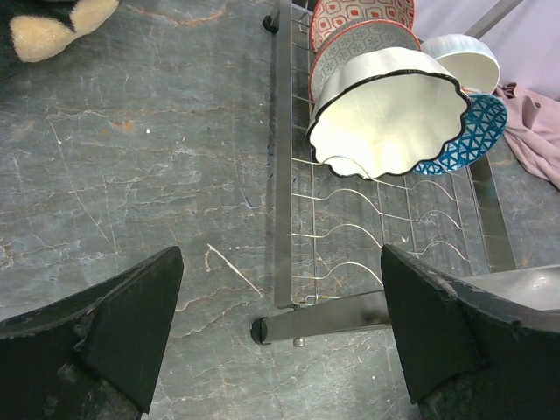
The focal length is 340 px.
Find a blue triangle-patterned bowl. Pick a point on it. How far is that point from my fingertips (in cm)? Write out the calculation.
Where the fingertips would meet: at (279, 253), depth ≈ 14.9 cm
Blue triangle-patterned bowl: at (486, 117), depth ≈ 38.2 cm
Ahead = object depth − fingertip depth = 38.2 − 14.9 = 23.3 cm
Right of the fingertips ≈ 23.0 cm
Down from the fingertips ≈ -12.3 cm
Total distance = √(ahead² + right² + down²) = √(23.3² + 23.0² + (-12.3)²) = 35.0 cm
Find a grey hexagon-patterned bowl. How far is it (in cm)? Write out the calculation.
Pixel: (359, 37)
Edges: (310, 70), (404, 26)
Apparent size = √((404 − 310)² + (70 − 26)²) = 104 px
Physical size ≈ 9.5 cm
Distance = focal length × physical size / apparent size = 340 × 9.5 / 104 = 31.1 cm
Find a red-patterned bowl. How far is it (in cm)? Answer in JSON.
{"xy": [331, 13], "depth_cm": 40.6}
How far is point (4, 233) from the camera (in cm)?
24.3
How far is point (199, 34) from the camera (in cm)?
39.1
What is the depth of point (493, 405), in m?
0.072
